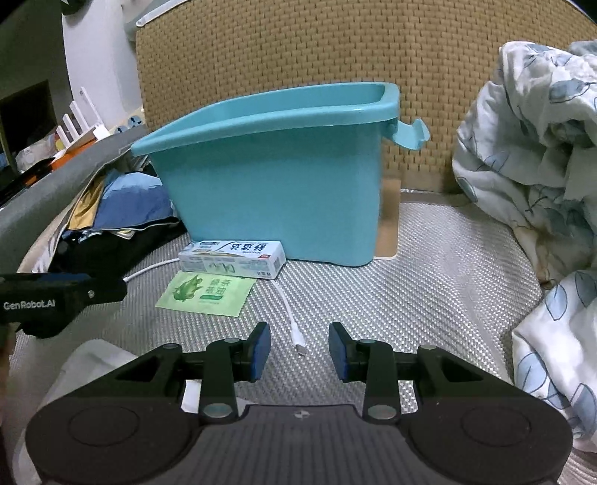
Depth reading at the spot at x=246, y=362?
90 millimeters
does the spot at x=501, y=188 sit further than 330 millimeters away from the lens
no
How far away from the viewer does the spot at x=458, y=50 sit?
266 millimeters
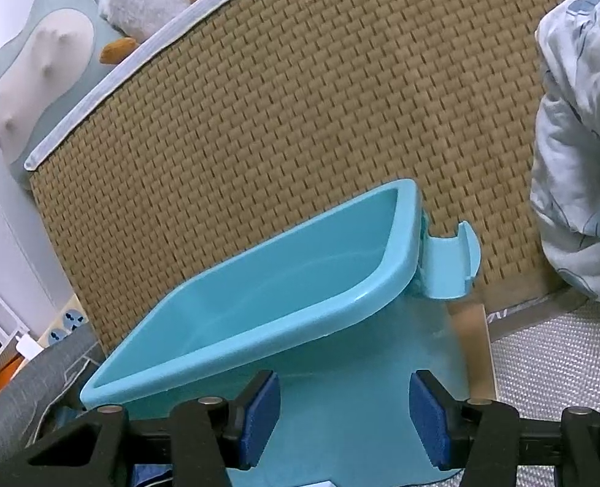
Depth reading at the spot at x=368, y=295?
197 millimeters
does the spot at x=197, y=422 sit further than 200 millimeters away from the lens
no
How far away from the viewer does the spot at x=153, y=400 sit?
272 millimeters
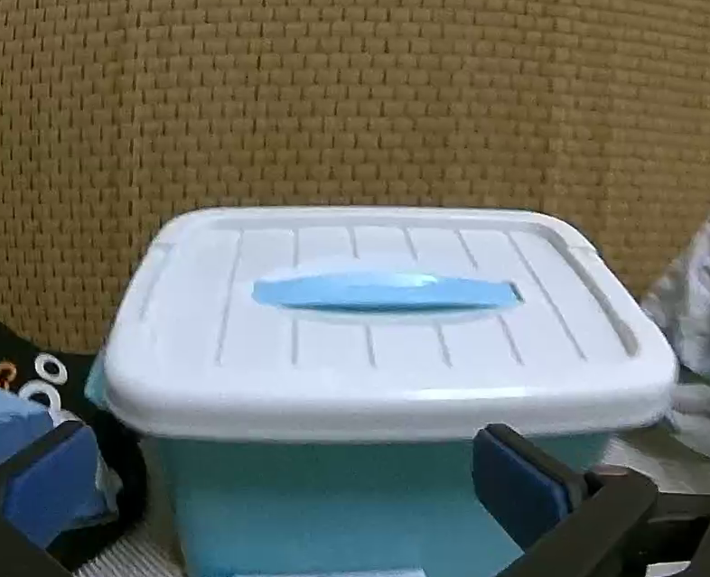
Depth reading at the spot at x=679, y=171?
539 millimeters
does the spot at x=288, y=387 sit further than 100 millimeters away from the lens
yes
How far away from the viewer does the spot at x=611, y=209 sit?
536 millimeters
